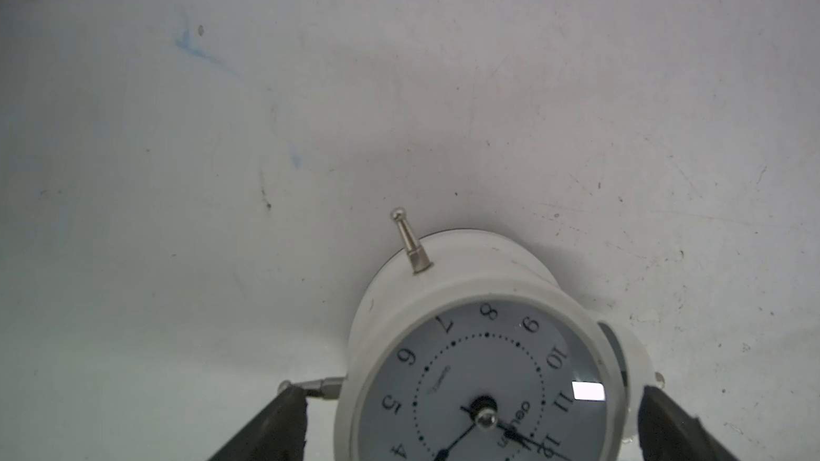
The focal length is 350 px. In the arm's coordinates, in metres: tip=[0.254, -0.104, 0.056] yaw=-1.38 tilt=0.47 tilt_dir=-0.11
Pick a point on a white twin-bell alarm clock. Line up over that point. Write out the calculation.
White twin-bell alarm clock: at (479, 377)
Spot straight below the gripper: (464, 402)
Error right in the picture ≈ 0.004 m
Error up in the picture ≈ 0.006 m
Picture right, in the arm's axes = (cos(yaw), sin(yaw)) = (cos(-1.38), sin(-1.38)) = (0.190, -0.982)
Picture up, in the arm's axes = (-sin(yaw), cos(yaw)) = (0.982, 0.190)
Move = error right × picture right + error up × picture up = 0.004 × (0.190, -0.982) + 0.006 × (0.982, 0.190) = (0.007, -0.003) m
Target = tip + move = (0.254, -0.104) + (0.007, -0.003) = (0.261, -0.107) m
Length of the move = √(0.007² + (-0.003)²) = 0.008 m
Lined up before moving (within 0.02 m)? 0.008 < 0.02, so yes
